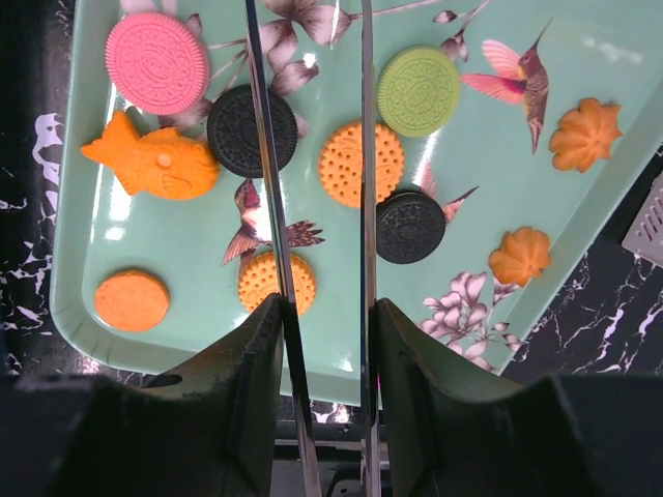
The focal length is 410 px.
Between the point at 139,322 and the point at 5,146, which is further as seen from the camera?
the point at 139,322

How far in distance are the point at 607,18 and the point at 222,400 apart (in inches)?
10.46

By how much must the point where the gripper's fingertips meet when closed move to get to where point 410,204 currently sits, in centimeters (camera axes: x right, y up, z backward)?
(4.5, 4.7, -8.4)

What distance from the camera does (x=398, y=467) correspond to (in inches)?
3.80

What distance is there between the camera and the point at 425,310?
28.9cm

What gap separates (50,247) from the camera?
23.2 cm

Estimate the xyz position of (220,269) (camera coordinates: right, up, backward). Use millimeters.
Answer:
(-71, -10, -249)

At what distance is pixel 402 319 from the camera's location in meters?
0.12

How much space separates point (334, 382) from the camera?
0.30 meters

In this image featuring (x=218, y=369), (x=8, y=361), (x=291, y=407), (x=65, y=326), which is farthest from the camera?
(x=291, y=407)

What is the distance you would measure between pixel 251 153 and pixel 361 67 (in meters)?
0.07

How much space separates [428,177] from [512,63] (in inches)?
2.91

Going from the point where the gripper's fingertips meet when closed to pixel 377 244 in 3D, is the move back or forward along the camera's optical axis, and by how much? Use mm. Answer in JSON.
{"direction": "forward", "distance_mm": 92}

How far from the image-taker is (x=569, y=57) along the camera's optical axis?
0.22 m

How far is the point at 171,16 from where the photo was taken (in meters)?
0.19

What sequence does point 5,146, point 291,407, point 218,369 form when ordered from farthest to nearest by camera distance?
point 291,407
point 5,146
point 218,369

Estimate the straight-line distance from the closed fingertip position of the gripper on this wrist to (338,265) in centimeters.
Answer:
11.2

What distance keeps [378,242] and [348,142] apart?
0.06m

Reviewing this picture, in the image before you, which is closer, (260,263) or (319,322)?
(260,263)

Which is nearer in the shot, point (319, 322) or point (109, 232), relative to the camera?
point (109, 232)

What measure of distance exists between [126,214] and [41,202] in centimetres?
4.6

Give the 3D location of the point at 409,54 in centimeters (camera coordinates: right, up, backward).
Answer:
(3.7, 9.9, -20.1)

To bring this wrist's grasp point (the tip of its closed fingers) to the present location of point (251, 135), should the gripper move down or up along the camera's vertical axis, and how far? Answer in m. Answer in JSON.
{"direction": "up", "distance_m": 0.078}

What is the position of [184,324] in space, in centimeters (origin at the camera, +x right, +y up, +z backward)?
(-9.8, -4.7, -26.3)

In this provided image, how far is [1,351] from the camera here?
251 millimetres

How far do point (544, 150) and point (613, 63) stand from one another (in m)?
0.06

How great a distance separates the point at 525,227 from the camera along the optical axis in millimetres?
268
